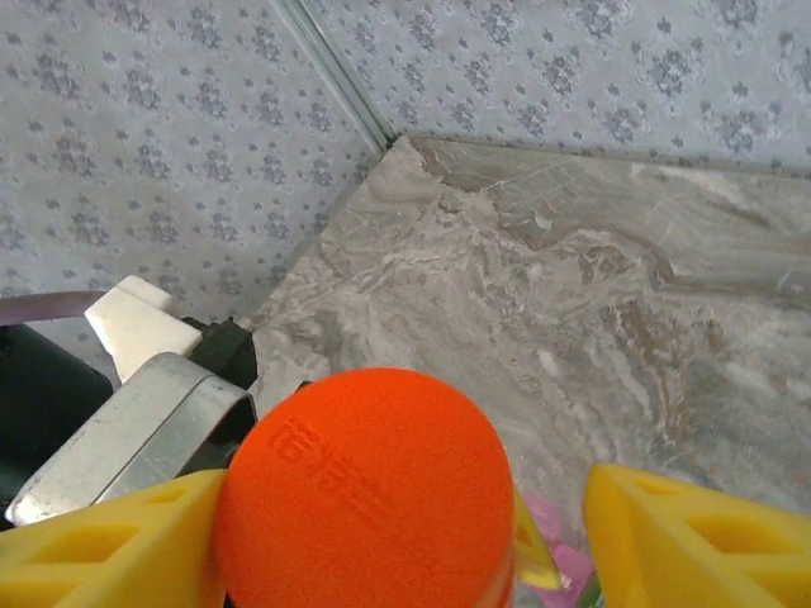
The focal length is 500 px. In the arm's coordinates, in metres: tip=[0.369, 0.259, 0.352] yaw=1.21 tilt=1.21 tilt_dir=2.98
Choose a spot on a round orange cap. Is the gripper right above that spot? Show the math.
Round orange cap: at (368, 494)
Spot straight below the gripper: (412, 491)
Error right in the picture ~ 0.001 m
Error up in the picture ~ -0.006 m
Picture right, in the arm's axes = (cos(yaw), sin(yaw)) = (cos(1.21), sin(1.21)) = (0.353, 0.936)
Picture up, in the arm's axes = (-sin(yaw), cos(yaw)) = (-0.936, 0.353)
Move = error right * picture right + error up * picture up = 0.001 * (0.353, 0.936) + (-0.006) * (-0.936, 0.353) = (0.006, -0.001) m
Goal = tip + move = (0.369, 0.259) + (0.006, -0.001) = (0.375, 0.258) m
Length of the move = sqrt(0.006**2 + (-0.001)**2) = 0.006 m
Lined up (within 0.02 m)? 0.006 < 0.02, so yes
